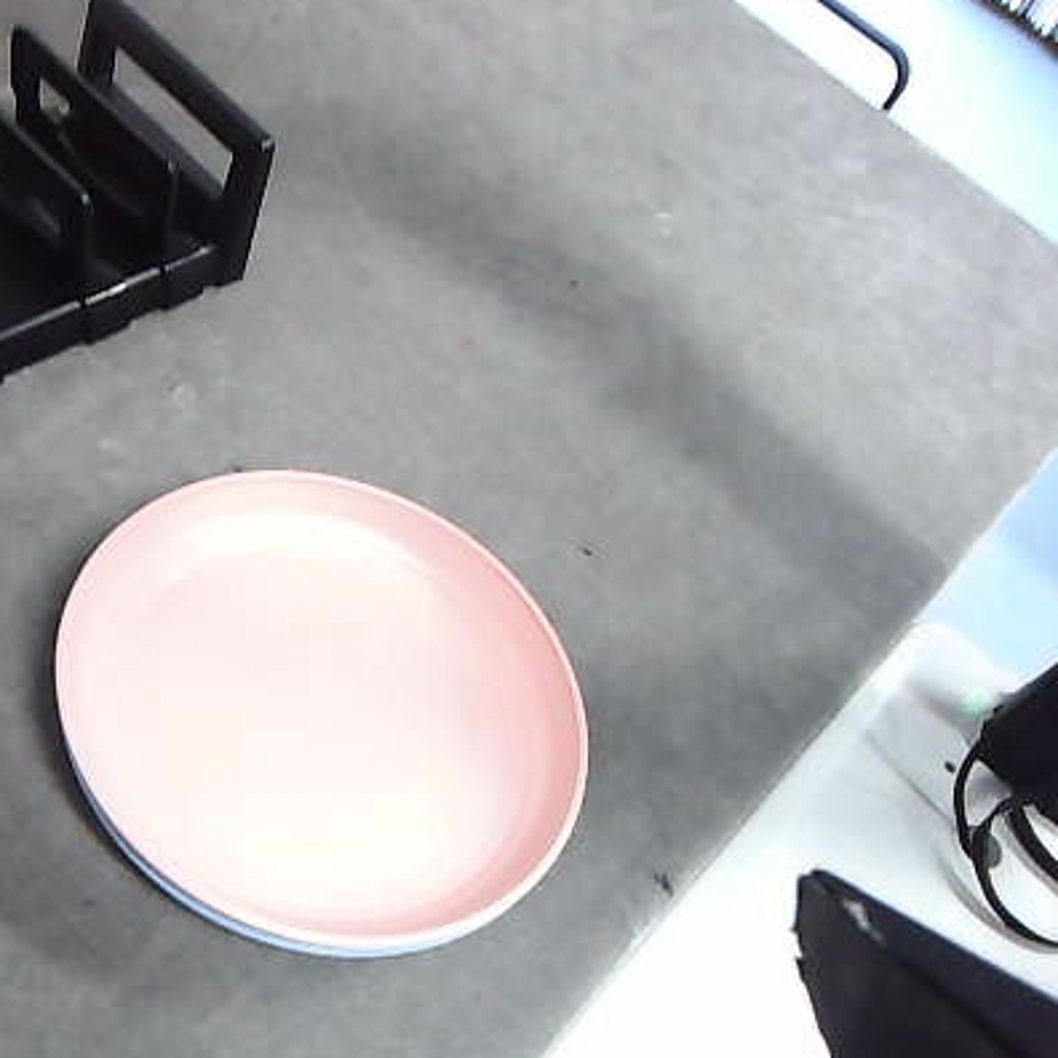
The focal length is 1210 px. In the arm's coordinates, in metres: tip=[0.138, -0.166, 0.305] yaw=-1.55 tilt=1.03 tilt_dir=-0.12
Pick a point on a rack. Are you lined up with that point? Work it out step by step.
Rack: pixel (89, 223)
Where the gripper would land if it went straight down: below the picture
Error right in the picture ≈ -0.063 m
Error up in the picture ≈ 0.376 m
Picture right, in the arm's axes = (cos(yaw), sin(yaw)) = (cos(-1.55), sin(-1.55)) = (0.021, -1.000)
Picture up, in the arm's axes = (-sin(yaw), cos(yaw)) = (1.000, 0.021)
Move = error right * picture right + error up * picture up = -0.063 * (0.021, -1.000) + 0.376 * (1.000, 0.021) = (0.375, 0.071) m
Target = tip + move = (0.138, -0.166) + (0.375, 0.071) = (0.513, -0.095) m
Length of the move = sqrt(0.375^2 + 0.071^2) = 0.382 m
Lined up (within 0.02 m)? 0.382 >= 0.02, so no
